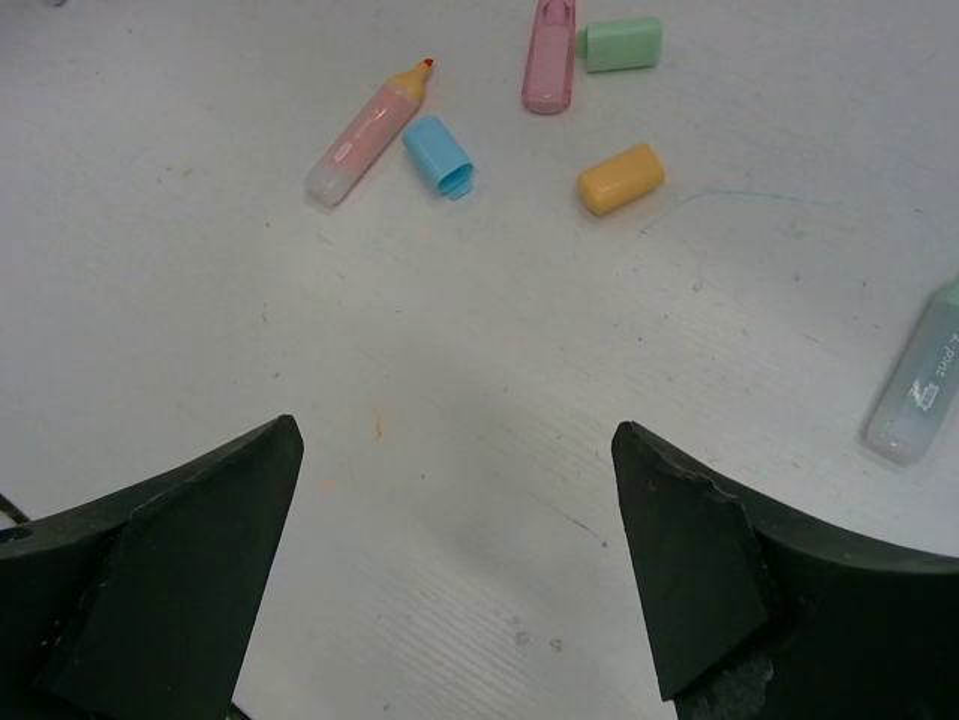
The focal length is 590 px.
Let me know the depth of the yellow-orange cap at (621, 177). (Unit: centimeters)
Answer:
It's about 29.0 cm away.
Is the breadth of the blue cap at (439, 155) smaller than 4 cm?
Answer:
Yes
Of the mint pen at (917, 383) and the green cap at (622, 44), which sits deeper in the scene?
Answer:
The green cap is deeper.
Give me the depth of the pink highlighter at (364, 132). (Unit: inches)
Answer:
Maybe 12.7 in.
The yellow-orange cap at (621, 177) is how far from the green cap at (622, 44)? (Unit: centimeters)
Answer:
Around 8.2 cm.
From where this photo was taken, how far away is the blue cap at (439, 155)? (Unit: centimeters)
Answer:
That's 30.8 cm.
